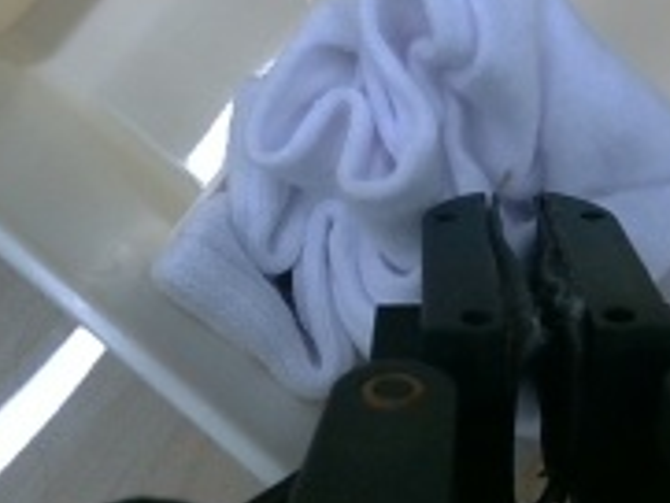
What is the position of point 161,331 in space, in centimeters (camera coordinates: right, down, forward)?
(-2.1, 0.9, 10.2)

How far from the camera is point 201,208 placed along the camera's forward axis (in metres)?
0.12

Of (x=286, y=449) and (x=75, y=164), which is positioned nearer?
(x=286, y=449)

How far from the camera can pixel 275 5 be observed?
16.5 centimetres

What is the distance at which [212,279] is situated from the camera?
0.377 feet

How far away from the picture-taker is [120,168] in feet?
0.53

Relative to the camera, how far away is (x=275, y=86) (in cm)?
9.4

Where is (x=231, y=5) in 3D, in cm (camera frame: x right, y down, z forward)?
(-2.1, -5.1, 16.6)

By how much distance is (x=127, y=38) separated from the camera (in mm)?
169

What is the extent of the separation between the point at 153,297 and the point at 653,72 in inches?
4.34

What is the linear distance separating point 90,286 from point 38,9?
0.09 meters

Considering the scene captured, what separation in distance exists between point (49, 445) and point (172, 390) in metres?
0.10

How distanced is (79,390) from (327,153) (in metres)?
0.10

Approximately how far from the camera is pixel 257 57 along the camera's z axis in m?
0.17

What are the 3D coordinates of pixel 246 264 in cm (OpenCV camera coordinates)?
(-1.2, 0.2, 11.4)

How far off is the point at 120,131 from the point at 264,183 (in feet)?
0.26

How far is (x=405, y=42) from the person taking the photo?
89 millimetres

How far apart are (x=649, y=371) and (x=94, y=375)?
0.426ft

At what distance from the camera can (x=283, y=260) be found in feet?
0.34
